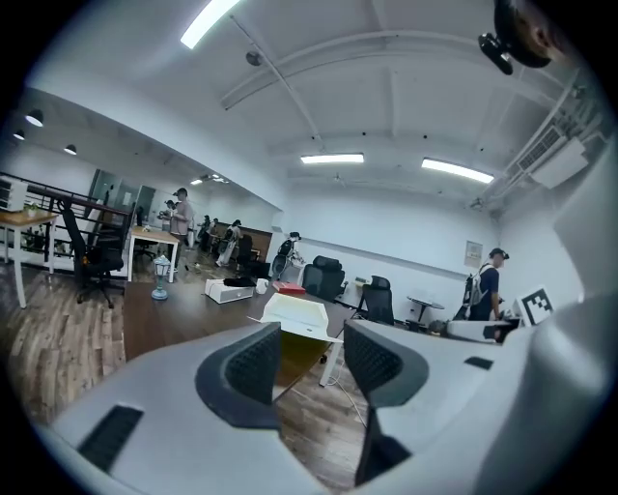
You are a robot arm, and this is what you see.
Operator: Quick check: how far is pixel x=282, y=267 from the white box at pixel x=296, y=314?
Robot: approximately 251 centimeters
Operator: What distance is the white box at pixel x=296, y=314 from the camera at?
Robot: approximately 74 centimeters
Operator: What distance is pixel x=346, y=154 from the camera at?
Robot: approximately 219 centimeters
Operator: in the picture how much farther away pixel x=249, y=201 is than pixel x=315, y=190
Robot: approximately 109 centimeters
Operator: Looking at this photo, what's the depth of pixel x=265, y=245?
Robot: approximately 477 centimeters
